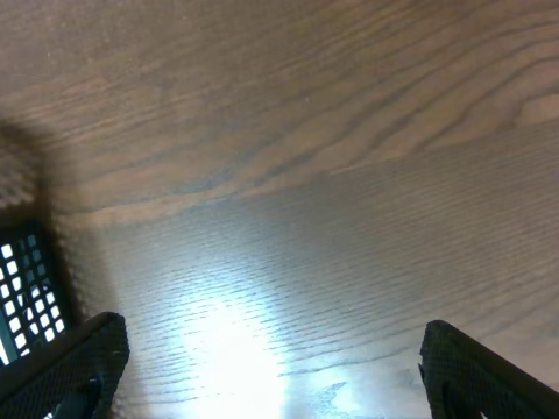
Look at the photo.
What distance is point 318,104 from the camera at in cm? Roughly is fine.
29

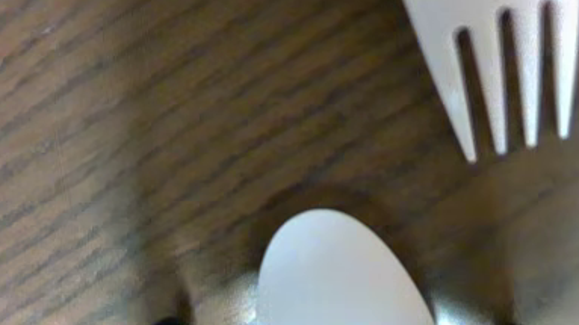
What distance is point 300,136 from the camera at in cm? Roughly is fine.
8

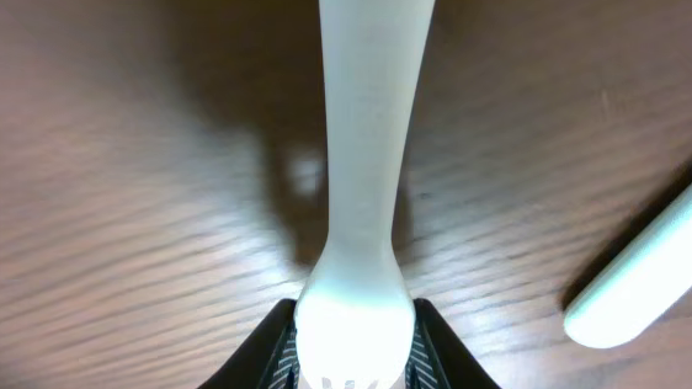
What distance is point 618,373 from the camera at in cm? Roughly is fine.
13

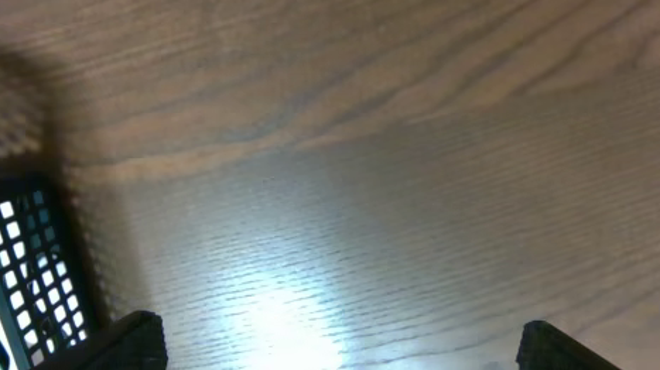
What distance is point 461,270 from the camera at in cm? Roughly is fine.
31

